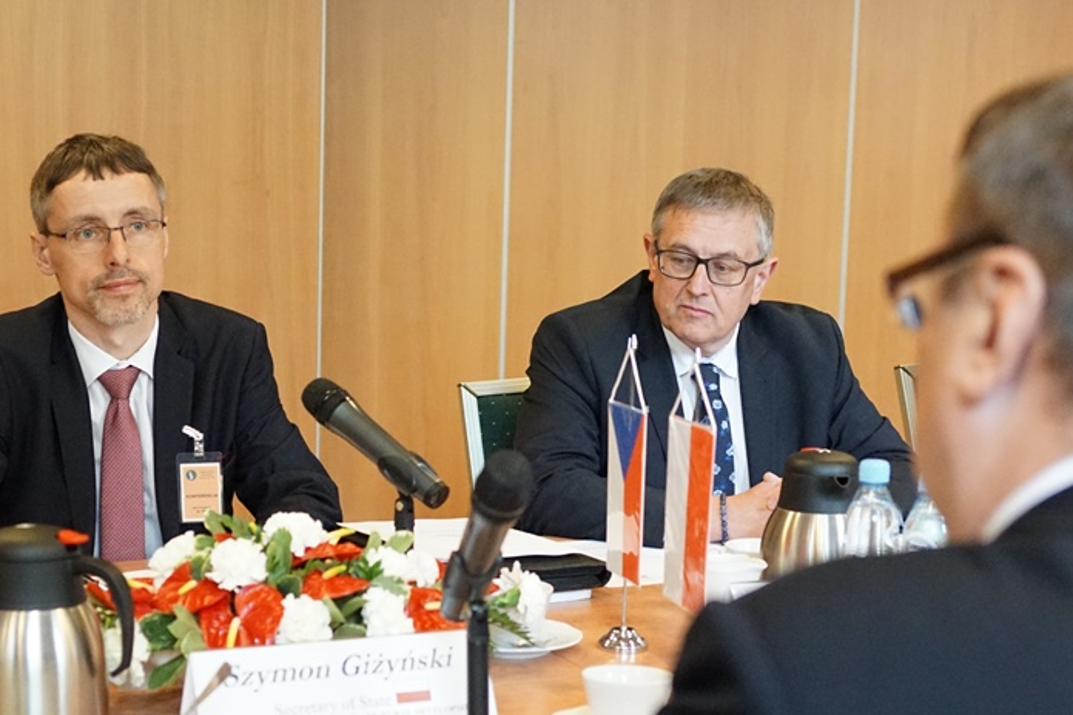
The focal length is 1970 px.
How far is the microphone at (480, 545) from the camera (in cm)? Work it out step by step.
Opposite edges: (516, 450), (459, 621)
Physical size across the line of sight ≈ 15.5 cm
Apparent size = √((516 − 459)² + (621 − 450)²) = 180 px
Distance from the camera = focal length × physical size ÷ apparent size = 1970 × 15.5 ÷ 180 = 169.6 cm
